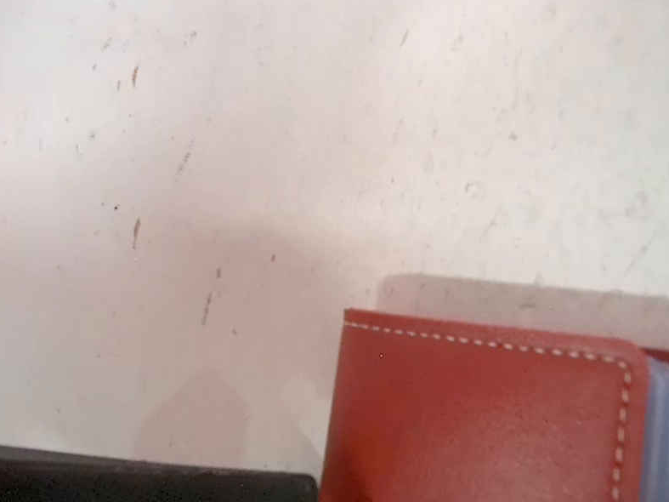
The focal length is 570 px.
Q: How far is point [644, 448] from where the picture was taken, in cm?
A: approx. 8.0 centimetres
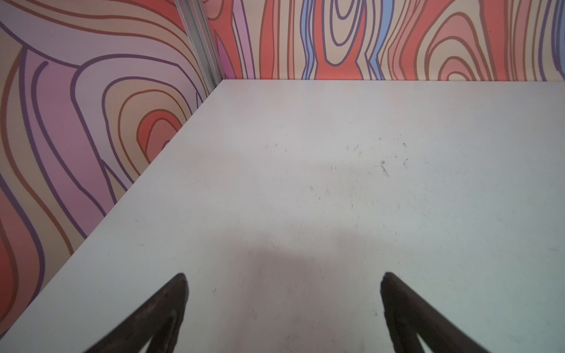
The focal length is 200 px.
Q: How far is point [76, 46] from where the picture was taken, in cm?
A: approx. 23.0 centimetres
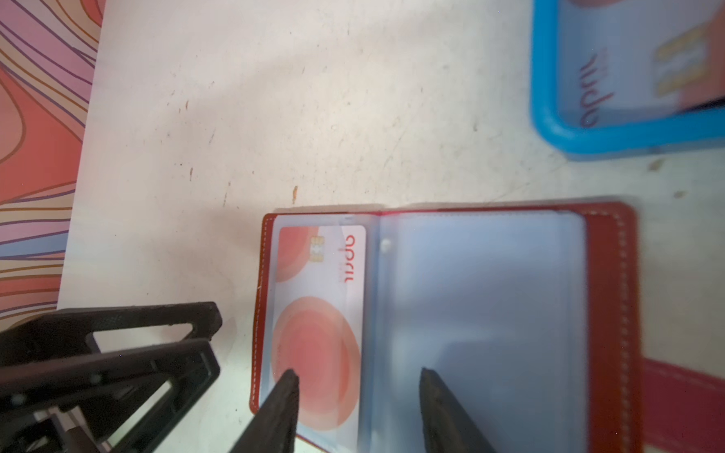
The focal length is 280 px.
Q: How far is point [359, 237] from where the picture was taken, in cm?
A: approx. 11.8 centimetres
